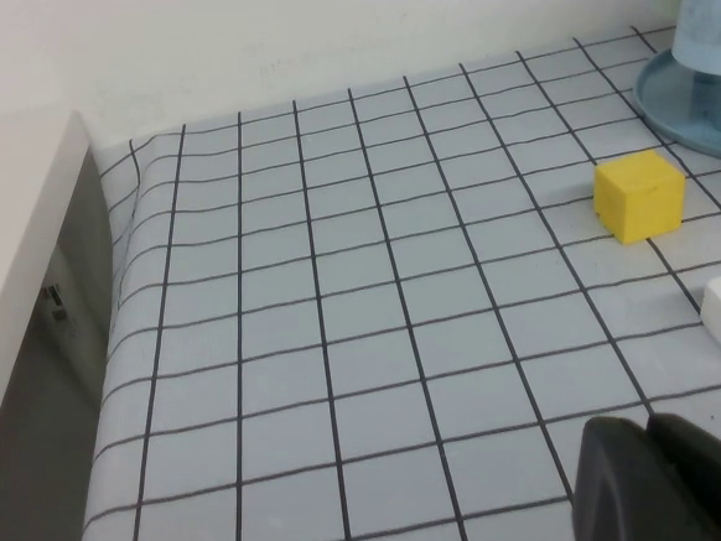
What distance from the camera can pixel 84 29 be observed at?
648mm

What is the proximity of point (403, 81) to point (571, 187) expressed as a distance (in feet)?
0.776

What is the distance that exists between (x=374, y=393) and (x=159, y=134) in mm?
402

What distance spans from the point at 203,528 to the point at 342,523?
68mm

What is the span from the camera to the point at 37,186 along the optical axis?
0.597 m

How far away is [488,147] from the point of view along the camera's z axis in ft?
1.930

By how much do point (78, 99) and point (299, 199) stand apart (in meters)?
0.257

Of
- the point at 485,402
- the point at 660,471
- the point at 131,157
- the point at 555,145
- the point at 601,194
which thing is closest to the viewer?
the point at 660,471

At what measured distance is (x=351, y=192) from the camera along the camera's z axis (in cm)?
57.2

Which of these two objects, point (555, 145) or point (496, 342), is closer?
point (496, 342)

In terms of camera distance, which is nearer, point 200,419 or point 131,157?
point 200,419

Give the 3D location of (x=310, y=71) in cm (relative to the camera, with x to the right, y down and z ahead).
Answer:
(-4.6, -18.3, 69.3)

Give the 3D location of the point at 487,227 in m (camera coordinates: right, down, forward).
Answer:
(0.086, -0.029, 0.510)

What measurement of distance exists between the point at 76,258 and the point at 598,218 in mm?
451

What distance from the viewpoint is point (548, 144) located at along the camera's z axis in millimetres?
578

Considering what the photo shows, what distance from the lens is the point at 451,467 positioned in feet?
1.204

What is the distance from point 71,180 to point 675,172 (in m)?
0.479

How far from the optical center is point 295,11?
2.158ft

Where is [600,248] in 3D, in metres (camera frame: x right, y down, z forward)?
(0.149, -0.014, 0.475)

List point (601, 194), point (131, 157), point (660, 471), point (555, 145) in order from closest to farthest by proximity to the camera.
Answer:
1. point (660, 471)
2. point (601, 194)
3. point (555, 145)
4. point (131, 157)

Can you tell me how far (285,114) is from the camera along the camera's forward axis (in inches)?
27.25

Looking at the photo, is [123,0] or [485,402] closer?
[485,402]

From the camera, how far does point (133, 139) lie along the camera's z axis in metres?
0.715
